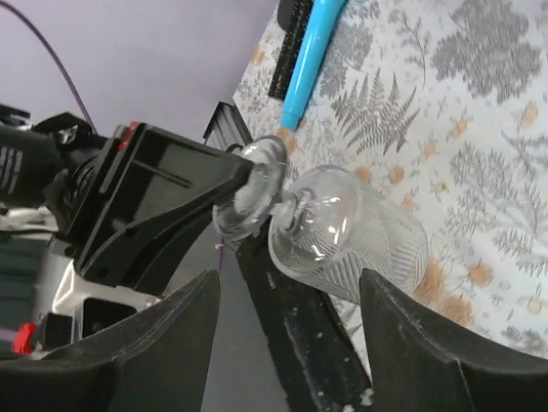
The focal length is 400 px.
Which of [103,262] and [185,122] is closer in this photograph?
[103,262]

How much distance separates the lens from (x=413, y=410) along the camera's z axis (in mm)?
80

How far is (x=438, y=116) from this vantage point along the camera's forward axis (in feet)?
1.26

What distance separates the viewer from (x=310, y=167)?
21.75 inches

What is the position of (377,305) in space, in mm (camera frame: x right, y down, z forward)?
(30, 29, 114)

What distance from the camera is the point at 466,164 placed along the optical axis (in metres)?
0.35

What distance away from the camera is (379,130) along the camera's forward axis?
1.484ft

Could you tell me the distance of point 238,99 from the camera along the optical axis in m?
0.83

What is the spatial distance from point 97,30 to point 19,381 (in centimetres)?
81.8

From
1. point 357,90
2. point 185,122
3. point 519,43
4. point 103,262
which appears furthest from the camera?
point 185,122

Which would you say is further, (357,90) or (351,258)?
(357,90)

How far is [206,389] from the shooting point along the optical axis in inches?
26.38

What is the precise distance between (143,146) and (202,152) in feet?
0.14

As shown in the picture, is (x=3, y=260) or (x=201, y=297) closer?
(x=201, y=297)

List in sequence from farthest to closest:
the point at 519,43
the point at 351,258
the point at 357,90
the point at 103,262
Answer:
the point at 357,90 → the point at 519,43 → the point at 103,262 → the point at 351,258

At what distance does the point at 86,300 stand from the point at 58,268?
9.351 feet

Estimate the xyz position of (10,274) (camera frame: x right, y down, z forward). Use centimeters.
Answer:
(-167.4, 43.4, 260.1)

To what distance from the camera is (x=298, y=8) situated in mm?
600

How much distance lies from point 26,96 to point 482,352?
890 mm

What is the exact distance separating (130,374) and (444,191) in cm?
34.6

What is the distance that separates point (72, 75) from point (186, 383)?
2.656 ft

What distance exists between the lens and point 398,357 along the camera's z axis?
0.300 feet

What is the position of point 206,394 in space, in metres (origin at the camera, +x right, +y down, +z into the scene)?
(-0.114, 0.316, 0.667)
